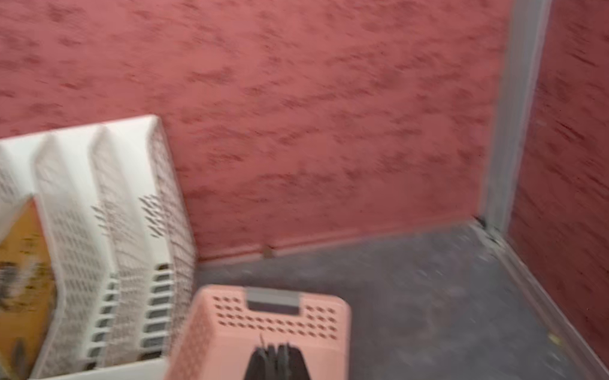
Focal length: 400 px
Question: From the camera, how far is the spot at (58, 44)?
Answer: approximately 510mm

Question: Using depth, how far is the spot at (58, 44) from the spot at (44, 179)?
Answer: approximately 177mm

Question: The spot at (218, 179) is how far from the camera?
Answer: approximately 677mm

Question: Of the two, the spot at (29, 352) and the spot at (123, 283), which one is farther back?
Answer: the spot at (123, 283)

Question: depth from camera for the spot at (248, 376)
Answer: approximately 94mm

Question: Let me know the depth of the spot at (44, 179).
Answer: approximately 537mm

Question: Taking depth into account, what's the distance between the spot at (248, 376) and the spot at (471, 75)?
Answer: approximately 648mm

